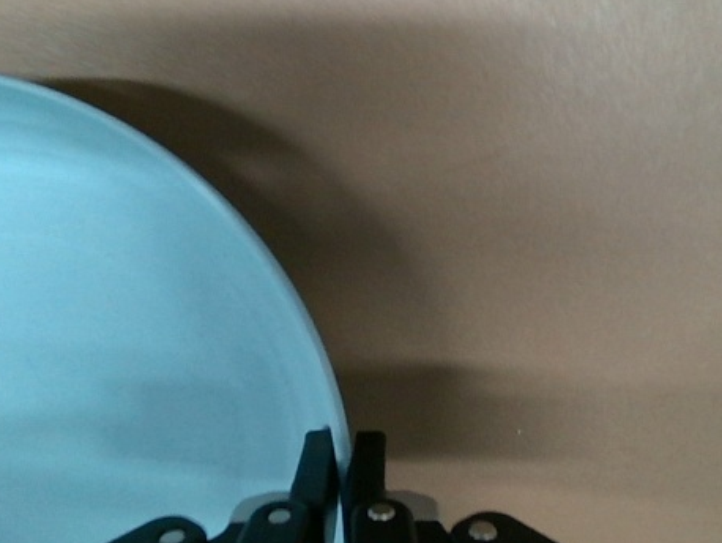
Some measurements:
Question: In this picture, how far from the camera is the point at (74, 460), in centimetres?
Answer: 18.3 cm.

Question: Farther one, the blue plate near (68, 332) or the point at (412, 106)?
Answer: The blue plate near (68, 332).

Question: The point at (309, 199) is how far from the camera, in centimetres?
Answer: 15.5 cm.

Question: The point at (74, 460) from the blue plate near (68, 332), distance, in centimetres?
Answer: 4.1 cm.

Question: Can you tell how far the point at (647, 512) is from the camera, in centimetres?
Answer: 17.3 cm.

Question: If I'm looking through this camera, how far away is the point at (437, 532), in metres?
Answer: 0.121 m.

